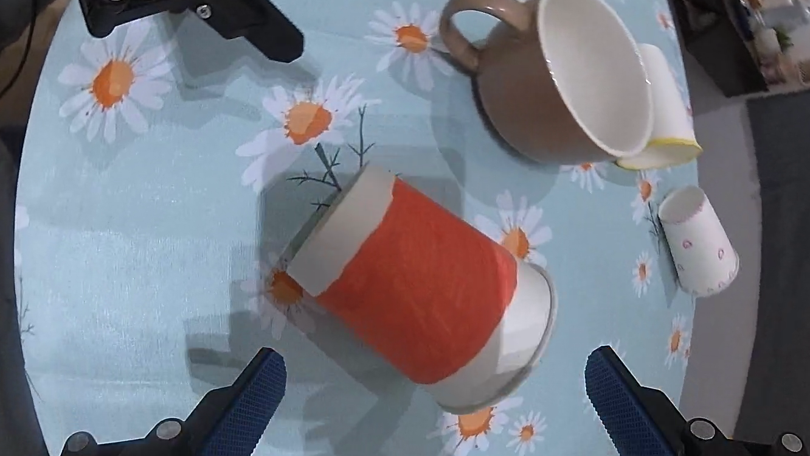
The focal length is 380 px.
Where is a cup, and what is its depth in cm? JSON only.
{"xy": [425, 289], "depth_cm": 12.2}
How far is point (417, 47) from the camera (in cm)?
18.3
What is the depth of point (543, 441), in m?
0.240
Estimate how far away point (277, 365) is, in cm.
10.7
